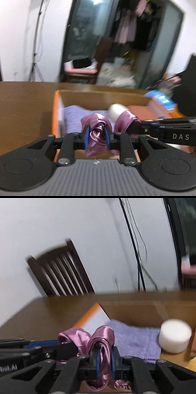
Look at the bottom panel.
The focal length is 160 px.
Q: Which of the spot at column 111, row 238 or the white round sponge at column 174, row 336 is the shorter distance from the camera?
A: The white round sponge at column 174, row 336 is closer to the camera.
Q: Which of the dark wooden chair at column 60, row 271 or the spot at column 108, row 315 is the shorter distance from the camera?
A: The spot at column 108, row 315 is closer to the camera.
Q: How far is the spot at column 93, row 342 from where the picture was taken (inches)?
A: 5.5 inches or so.
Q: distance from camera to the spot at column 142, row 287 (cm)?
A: The spot at column 142, row 287 sits about 173.9 centimeters away.
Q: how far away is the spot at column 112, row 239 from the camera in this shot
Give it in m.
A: Approximately 1.607 meters.
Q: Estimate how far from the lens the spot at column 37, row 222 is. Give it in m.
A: It's about 0.871 meters away.
